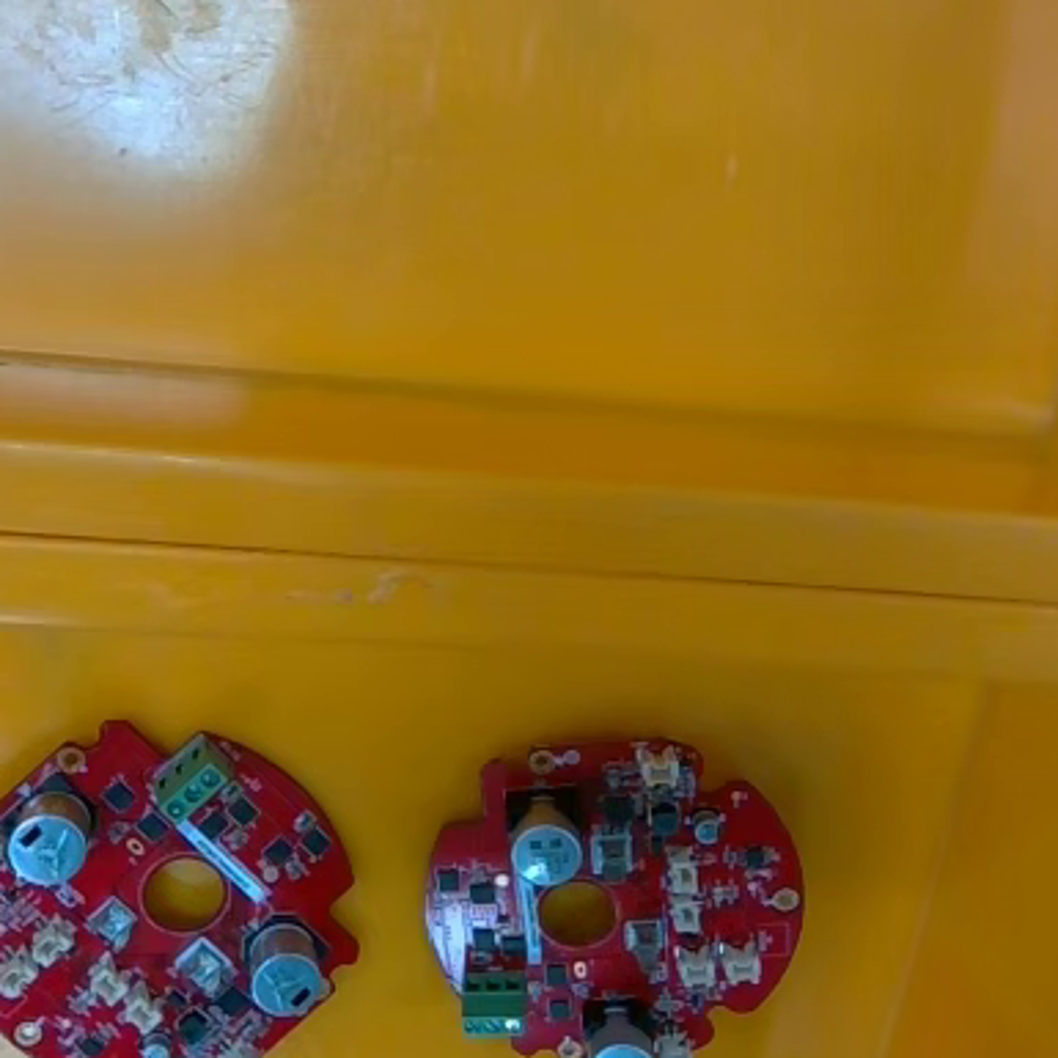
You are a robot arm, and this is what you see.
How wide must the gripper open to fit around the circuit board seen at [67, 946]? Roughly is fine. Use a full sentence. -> The circuit board seen at [67, 946] has a width of 4 inches.
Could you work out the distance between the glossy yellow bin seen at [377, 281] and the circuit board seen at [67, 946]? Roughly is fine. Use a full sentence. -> The glossy yellow bin seen at [377, 281] and the circuit board seen at [67, 946] are 7 inches apart.
